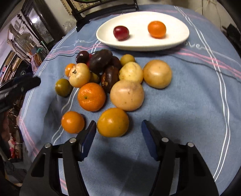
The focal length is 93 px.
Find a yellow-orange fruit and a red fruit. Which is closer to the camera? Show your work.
Yellow-orange fruit: at (113, 122), depth ≈ 10.1 cm
Red fruit: at (121, 32), depth ≈ 17.6 cm
Comparison: 10.1 < 17.6
Closer: yellow-orange fruit
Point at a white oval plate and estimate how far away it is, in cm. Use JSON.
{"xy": [105, 38], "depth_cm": 20.9}
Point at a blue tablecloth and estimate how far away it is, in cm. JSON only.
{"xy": [188, 105], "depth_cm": 10.6}
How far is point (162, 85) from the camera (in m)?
0.119
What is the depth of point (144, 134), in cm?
9.8
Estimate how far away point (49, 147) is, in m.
0.057
